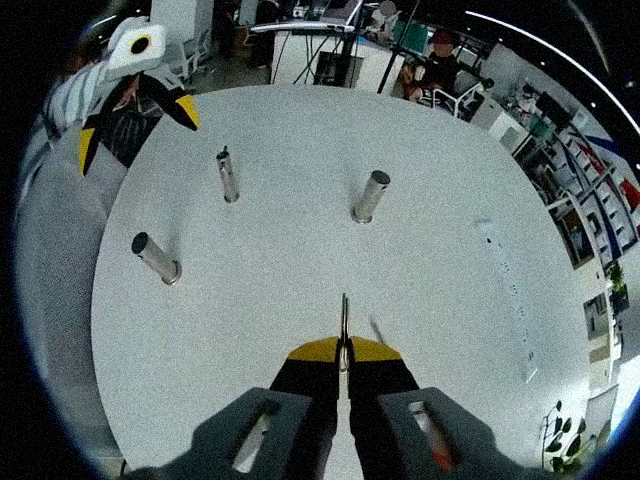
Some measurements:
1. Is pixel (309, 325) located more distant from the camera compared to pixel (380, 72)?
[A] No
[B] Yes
[A]
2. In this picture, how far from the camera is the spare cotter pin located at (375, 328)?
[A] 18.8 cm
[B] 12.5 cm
[A]
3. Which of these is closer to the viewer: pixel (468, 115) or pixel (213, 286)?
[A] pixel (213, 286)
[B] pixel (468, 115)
[A]
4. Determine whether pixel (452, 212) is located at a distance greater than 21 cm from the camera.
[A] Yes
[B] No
[A]
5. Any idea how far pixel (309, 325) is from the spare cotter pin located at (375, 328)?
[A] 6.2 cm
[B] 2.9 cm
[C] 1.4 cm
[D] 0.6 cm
[A]
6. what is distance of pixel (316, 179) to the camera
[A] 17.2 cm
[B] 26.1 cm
[B]
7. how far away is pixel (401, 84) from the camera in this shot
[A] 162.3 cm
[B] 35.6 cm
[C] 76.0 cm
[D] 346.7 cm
[A]
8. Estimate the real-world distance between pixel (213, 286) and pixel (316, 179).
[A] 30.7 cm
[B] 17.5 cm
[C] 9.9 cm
[B]
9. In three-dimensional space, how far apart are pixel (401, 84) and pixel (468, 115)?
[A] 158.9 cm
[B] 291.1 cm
[A]
